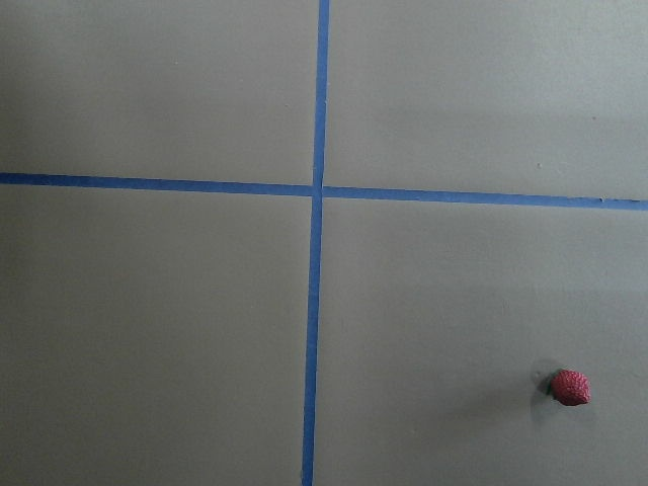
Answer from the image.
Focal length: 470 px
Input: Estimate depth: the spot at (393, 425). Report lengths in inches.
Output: 16.6 in.
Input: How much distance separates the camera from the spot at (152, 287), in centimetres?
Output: 42.2 cm.
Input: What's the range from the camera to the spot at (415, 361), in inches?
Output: 16.8 in.
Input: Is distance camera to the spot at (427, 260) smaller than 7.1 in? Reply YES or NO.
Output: NO.
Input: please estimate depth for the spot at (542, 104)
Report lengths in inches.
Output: 17.5 in.
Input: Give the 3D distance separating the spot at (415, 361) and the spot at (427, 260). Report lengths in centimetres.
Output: 9.2 cm.
